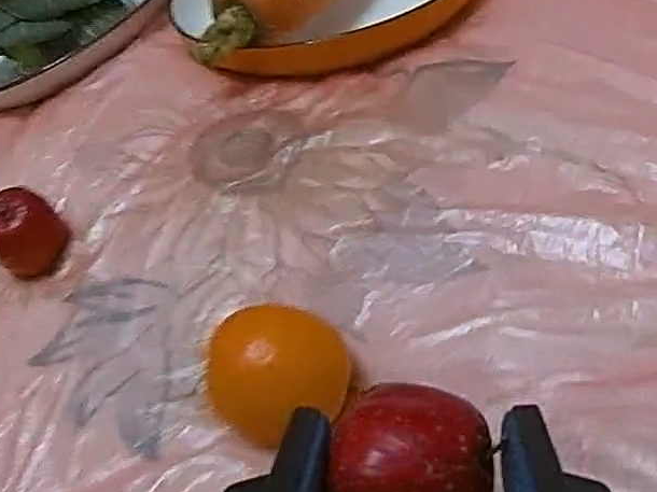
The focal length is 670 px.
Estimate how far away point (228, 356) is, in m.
0.170
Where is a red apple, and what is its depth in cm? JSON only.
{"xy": [411, 451], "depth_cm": 10.7}
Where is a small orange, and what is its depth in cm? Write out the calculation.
Location: (274, 359)
Endpoints: (211, 404), (339, 335)
Size in pixels = sqrt((339 - 211)^2 + (404 - 335)^2) = 145 px
Real size ≈ 4.0 cm
Depth = focal length * real size / size in pixels = 670 * 4.0 / 145 = 18.5 cm
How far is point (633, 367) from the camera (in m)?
0.176
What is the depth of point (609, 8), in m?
0.285
